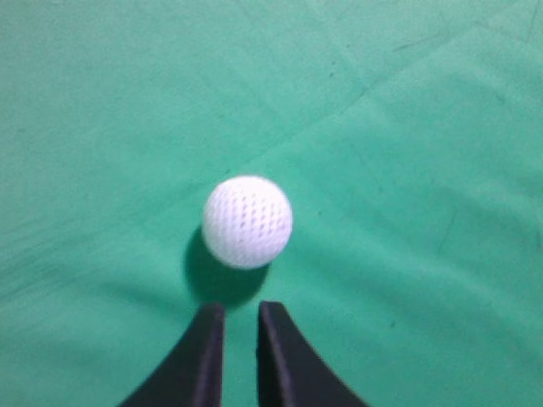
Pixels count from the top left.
1. Please estimate how far the ball lies ahead of the gripper tips along its pointing axis.
8.1 cm
